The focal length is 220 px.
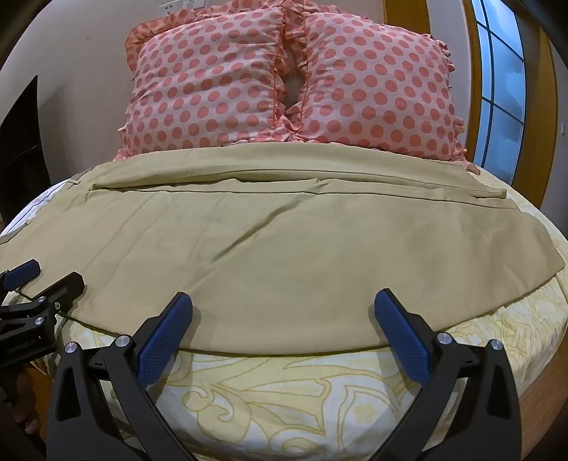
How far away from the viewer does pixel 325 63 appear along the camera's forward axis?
1.272ft

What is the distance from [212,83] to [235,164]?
0.289 meters

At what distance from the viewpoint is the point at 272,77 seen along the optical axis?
0.419 metres

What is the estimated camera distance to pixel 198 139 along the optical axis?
45.3cm

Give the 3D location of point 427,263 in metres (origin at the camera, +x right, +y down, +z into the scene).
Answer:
(0.117, 0.027, 0.150)

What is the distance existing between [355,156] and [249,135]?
23.8 centimetres

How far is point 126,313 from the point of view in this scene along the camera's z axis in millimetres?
111

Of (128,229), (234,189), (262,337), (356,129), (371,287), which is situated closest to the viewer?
(262,337)

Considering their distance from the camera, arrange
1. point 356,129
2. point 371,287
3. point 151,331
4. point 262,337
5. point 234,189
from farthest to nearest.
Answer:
point 356,129 > point 234,189 > point 371,287 > point 262,337 > point 151,331

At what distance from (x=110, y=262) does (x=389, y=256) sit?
24.3 centimetres

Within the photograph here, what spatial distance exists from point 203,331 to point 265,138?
1.372ft

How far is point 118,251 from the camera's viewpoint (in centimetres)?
16.7

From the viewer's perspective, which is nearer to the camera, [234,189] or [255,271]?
[255,271]

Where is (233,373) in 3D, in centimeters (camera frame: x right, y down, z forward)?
(-2.5, 7.0, 8.9)

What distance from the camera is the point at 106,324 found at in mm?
101

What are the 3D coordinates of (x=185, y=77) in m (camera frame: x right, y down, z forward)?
(-0.244, -0.380, 0.404)

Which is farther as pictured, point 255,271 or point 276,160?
point 276,160

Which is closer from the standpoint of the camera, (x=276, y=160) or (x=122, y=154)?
(x=276, y=160)

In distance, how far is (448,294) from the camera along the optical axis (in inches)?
4.77

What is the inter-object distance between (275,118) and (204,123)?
0.164 metres

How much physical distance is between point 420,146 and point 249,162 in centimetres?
38.2

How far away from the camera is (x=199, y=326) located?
0.109 m

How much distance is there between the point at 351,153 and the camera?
12.92 inches
